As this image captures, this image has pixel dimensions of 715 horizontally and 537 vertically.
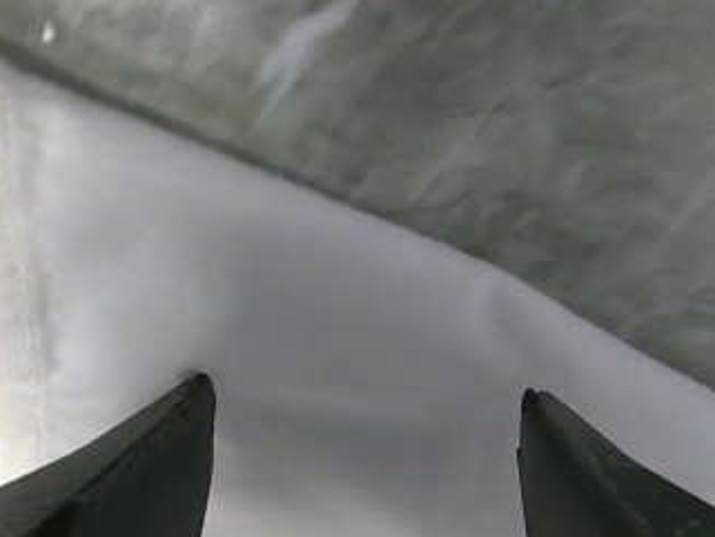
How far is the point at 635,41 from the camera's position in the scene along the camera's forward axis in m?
0.142

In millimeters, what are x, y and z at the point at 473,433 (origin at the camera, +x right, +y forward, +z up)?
(22, 165, -32)

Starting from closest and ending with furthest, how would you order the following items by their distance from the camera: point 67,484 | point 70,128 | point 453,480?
point 67,484 → point 70,128 → point 453,480

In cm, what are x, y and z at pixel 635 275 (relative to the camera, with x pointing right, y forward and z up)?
(5.0, 15.6, -0.1)

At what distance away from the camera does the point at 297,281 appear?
153 mm

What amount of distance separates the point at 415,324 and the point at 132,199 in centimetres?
5.3

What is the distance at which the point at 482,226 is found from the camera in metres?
0.151

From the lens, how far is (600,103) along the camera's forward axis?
0.477ft

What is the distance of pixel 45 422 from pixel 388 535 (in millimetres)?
69

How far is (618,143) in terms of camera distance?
0.148 metres

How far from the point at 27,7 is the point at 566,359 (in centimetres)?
10.8

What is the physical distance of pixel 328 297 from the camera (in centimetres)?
15.4

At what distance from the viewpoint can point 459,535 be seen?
0.172 meters

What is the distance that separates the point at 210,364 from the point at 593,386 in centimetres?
7.1

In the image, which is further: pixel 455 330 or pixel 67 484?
pixel 455 330

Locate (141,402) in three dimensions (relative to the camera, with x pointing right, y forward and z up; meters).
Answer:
(-0.039, 0.158, -0.024)

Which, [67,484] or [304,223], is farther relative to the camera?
[304,223]

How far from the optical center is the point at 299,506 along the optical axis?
16.8cm

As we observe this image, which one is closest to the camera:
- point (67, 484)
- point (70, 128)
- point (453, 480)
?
point (67, 484)

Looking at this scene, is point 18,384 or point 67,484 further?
point 18,384

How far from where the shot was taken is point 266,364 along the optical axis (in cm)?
15.8

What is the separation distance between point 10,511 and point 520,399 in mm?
98
